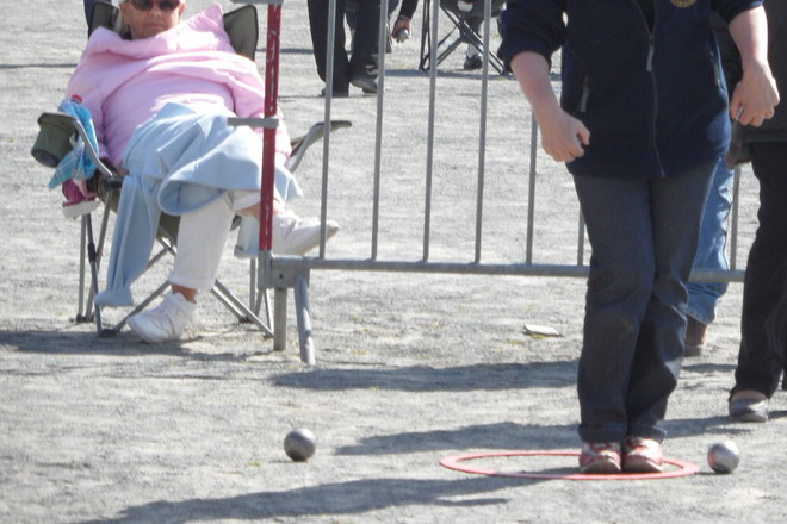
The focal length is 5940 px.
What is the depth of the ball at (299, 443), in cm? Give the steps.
Endpoints: (299, 428), (299, 462)
Actual size ≈ 7.8 cm
Size in pixels = 462 - 428 = 34 px
Depth = focal length · actual size / size in pixels = 5940 · 7.8 / 34 = 1362.7 cm
